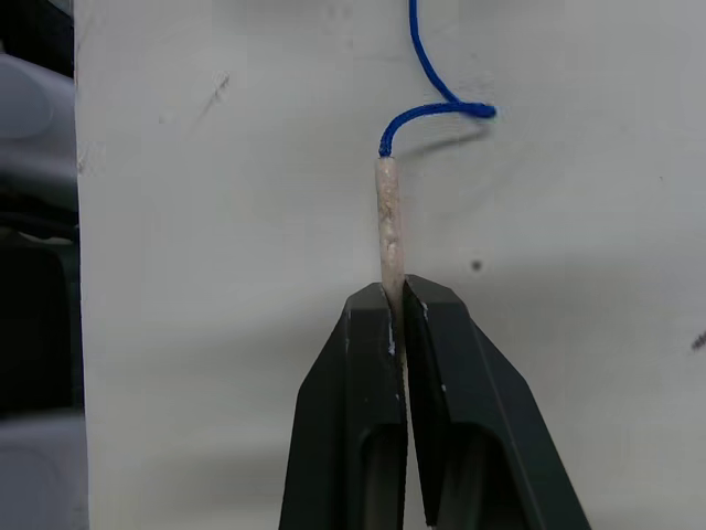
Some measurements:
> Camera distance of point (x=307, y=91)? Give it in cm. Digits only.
12.8
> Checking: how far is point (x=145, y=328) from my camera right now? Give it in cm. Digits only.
11.5
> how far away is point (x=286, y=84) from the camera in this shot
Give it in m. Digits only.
0.129
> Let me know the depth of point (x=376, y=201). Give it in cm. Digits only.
11.8
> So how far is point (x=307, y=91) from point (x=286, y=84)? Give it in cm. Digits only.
0.7
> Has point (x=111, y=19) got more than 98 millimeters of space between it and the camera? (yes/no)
Yes.
